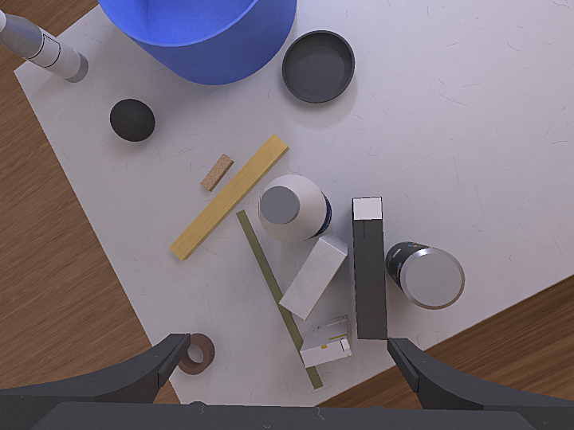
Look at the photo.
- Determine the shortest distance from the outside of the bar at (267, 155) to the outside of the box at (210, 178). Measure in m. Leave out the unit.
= 0.014
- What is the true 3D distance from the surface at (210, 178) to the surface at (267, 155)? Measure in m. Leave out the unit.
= 0.086
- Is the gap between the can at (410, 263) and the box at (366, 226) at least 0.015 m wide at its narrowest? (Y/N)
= N.
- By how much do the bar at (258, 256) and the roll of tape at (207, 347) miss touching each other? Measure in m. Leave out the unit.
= 0.106
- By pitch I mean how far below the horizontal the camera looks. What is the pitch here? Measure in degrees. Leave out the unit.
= 79
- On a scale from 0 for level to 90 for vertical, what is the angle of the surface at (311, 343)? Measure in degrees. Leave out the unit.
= 90
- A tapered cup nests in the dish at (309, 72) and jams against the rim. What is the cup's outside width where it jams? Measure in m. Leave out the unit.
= 0.087
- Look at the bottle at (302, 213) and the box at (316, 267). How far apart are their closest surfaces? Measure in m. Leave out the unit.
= 0.007
